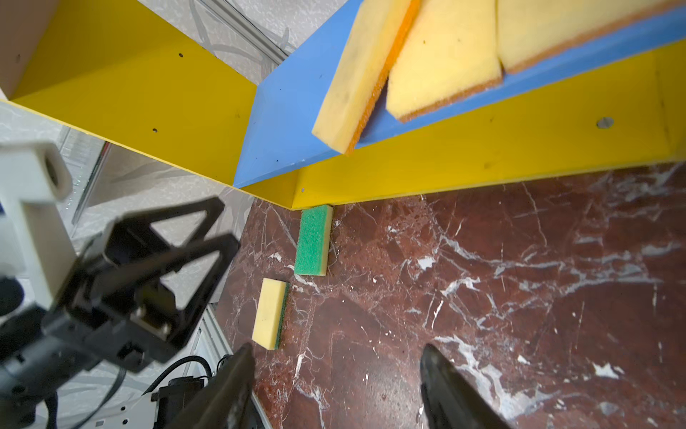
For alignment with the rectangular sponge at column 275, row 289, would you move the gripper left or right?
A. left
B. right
A.
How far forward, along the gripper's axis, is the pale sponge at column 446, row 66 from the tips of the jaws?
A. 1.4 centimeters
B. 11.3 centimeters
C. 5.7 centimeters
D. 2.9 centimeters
B.
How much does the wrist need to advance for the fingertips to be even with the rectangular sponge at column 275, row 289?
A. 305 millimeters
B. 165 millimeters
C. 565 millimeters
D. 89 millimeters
A.
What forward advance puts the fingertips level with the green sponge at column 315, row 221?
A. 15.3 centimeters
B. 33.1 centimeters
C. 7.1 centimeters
B.
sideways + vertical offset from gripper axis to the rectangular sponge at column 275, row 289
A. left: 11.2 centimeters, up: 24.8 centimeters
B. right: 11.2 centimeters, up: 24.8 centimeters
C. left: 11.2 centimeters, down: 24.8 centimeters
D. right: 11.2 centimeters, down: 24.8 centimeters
C.
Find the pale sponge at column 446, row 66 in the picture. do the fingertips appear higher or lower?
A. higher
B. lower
B.
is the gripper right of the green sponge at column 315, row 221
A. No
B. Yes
B.
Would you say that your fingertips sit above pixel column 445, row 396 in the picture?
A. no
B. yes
B.
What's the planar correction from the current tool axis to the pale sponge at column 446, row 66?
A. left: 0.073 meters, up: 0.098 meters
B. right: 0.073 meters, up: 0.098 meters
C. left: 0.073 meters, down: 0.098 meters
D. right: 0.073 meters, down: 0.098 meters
B.
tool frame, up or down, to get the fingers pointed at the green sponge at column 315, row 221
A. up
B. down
B.
